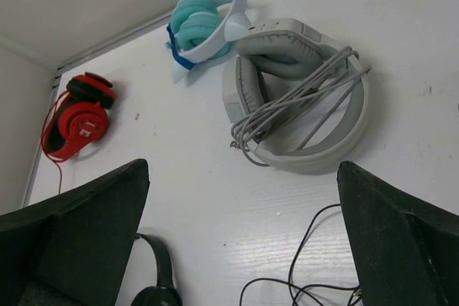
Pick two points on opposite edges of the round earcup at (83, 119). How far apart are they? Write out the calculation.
Real span ≈ 7.0 cm
Opposite edges: (83, 102), (83, 139)
Span in the image = 139 - 102 = 37 px
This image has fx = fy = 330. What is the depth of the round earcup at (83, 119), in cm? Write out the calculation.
Distance = focal length · real span / span in the image = 330 · 7.0 / 37 = 62.4 cm
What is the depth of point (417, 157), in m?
0.360
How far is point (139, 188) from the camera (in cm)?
13.6
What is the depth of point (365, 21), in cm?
45.5
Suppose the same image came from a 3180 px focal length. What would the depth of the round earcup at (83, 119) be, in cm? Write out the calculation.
Distance = focal length · real span / span in the image = 3180 · 7.0 / 37 = 601.6 cm
